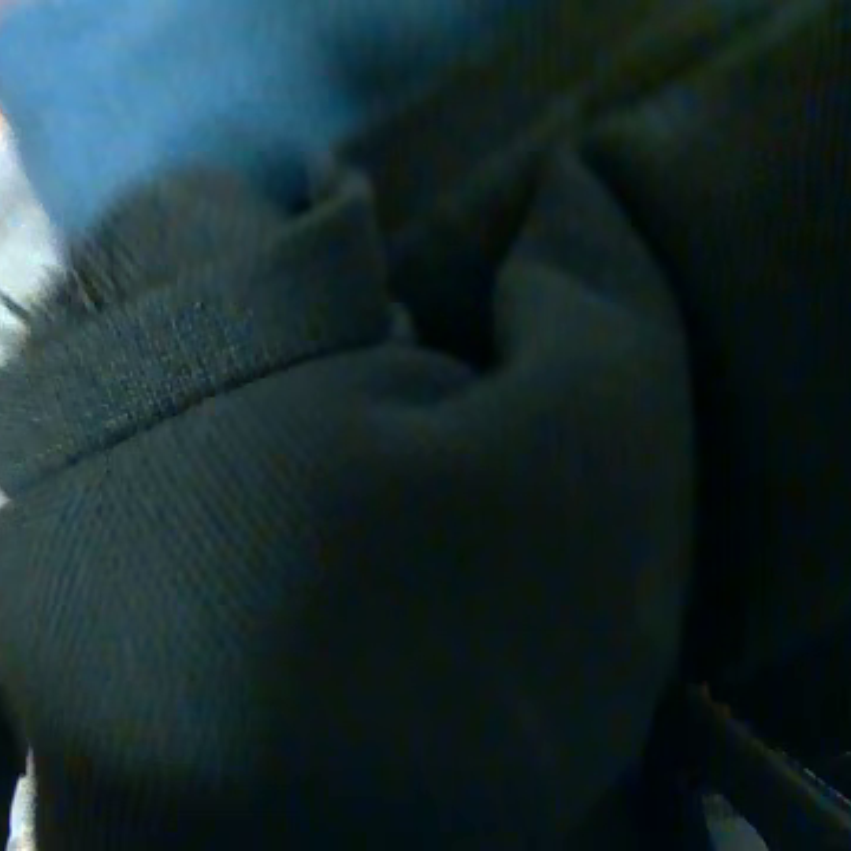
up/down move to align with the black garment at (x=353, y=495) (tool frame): up: 36 millimeters
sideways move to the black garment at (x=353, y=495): right: 3 millimeters
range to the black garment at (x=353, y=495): 69 millimeters
